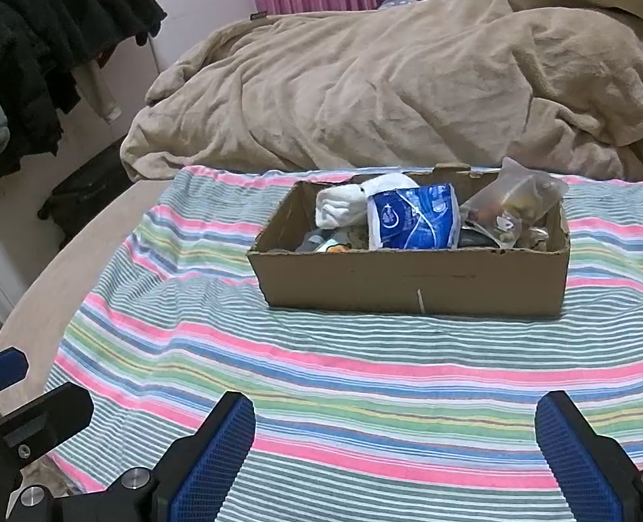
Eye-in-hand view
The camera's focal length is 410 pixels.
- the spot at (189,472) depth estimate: 79 millimeters.
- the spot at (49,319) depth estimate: 499 millimeters.
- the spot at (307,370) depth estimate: 306 millimeters.
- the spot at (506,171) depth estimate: 323 millimeters.
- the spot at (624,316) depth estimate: 254 millimeters.
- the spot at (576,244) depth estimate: 327 millimeters.
